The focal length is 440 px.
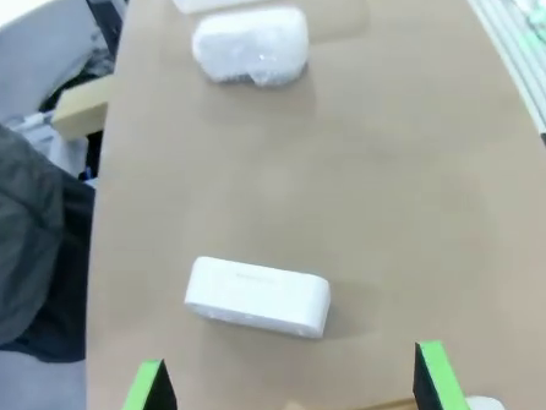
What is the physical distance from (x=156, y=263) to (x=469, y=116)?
43.7cm

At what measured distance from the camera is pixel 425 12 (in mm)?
637

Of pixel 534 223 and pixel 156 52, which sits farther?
pixel 156 52

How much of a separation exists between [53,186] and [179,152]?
25.3 cm

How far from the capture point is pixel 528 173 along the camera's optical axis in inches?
19.15

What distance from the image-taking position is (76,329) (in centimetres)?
73.9

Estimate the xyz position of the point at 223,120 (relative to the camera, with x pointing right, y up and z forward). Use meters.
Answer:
(-0.067, 0.115, 0.596)

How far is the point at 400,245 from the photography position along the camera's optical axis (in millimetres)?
474

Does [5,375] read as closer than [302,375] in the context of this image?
No

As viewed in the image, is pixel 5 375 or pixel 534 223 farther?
pixel 5 375

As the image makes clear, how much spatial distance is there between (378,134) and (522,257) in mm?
231

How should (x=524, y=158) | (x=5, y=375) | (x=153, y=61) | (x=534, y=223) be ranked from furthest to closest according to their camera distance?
(x=5, y=375)
(x=153, y=61)
(x=524, y=158)
(x=534, y=223)

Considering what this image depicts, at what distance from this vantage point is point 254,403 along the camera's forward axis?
42.2 cm

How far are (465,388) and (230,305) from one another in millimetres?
250

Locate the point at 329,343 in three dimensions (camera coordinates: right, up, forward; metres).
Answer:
(0.058, -0.142, 0.439)

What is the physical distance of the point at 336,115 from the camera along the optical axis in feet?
1.86

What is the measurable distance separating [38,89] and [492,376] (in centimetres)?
247.7

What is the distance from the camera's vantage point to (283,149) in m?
0.56

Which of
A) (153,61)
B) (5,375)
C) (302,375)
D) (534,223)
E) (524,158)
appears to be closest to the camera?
(302,375)

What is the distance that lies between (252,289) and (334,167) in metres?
0.20

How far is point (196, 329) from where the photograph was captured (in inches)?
18.47

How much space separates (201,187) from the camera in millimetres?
553

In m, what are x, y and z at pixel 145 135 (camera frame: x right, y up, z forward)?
(-0.181, 0.100, 0.611)
